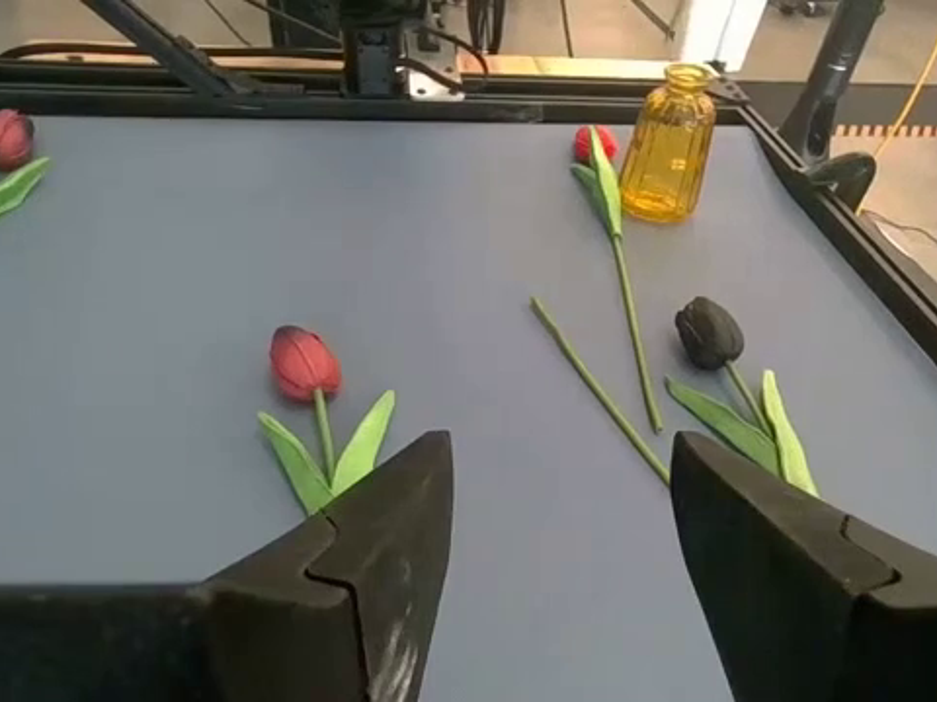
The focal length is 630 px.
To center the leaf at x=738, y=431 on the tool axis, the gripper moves 12 cm to the right and 11 cm down.
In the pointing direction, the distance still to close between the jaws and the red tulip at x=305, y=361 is 22 cm.
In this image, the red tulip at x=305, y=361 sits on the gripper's left.
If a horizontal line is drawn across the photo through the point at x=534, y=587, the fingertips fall above it.
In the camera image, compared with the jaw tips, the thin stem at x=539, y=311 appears higher.
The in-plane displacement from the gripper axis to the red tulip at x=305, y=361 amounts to 12 cm to the left and 7 cm down.
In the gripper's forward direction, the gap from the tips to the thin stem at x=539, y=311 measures 31 cm.
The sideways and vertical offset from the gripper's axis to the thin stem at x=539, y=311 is 1 cm to the right and 6 cm down.
